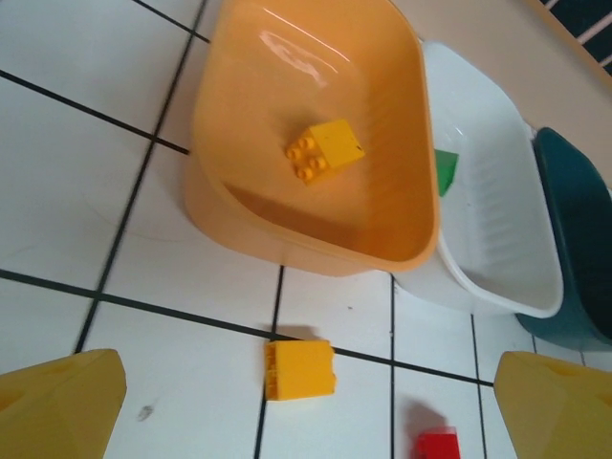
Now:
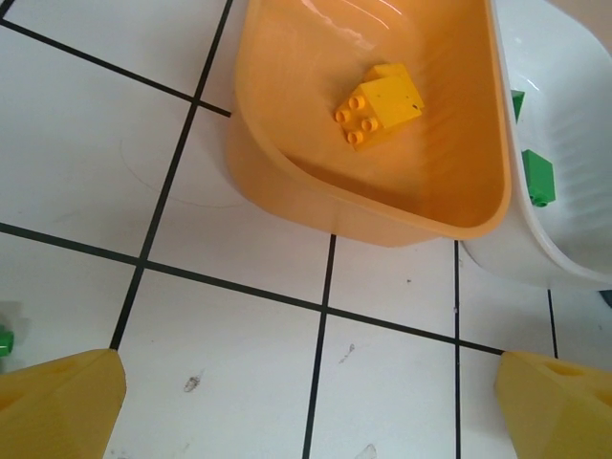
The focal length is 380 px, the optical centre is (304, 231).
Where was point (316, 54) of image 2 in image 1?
[270, 96]
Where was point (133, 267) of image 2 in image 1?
[89, 299]
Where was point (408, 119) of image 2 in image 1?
[353, 159]
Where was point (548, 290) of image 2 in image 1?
[471, 314]
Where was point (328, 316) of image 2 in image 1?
[276, 342]
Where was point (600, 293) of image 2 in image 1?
[515, 315]
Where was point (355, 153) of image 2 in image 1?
[305, 188]
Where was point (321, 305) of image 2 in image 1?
[270, 332]
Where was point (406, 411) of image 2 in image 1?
[346, 429]
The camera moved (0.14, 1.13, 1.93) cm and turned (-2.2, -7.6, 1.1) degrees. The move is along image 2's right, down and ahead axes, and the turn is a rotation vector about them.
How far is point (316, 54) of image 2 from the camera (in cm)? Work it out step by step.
In image 1: (270, 96)
Lens distortion: small
Without the rotation = (270, 96) rotated by (2.2, 7.6, -1.1) degrees = (318, 80)
Parallax in y = 80 - 54 = 26 px
Pixels from centre = 80 - 231 = -151 px
Depth = (focal length · move down - pixels from centre · move ahead) / parallax = (380 · 1.13 - (-151) · 1.93) / 26 = (429.4 - (-291.43)) / 26 = 720.83 / 26 = 27.7 cm
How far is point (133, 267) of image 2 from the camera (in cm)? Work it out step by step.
In image 1: (89, 299)
Lens distortion: small
Without the rotation = (89, 299) rotated by (2.2, 7.6, -1.1) degrees = (153, 284)
Parallax in x = 153 - 133 = 20 px
Pixels from centre = 153 - 304 = -151 px
Depth = (focal length · move right - pixels from centre · move ahead) / parallax = (380 · 0.14 - (-151) · 1.93) / 20 = (53.2 - (-291.43)) / 20 = 344.63 / 20 = 17.2 cm
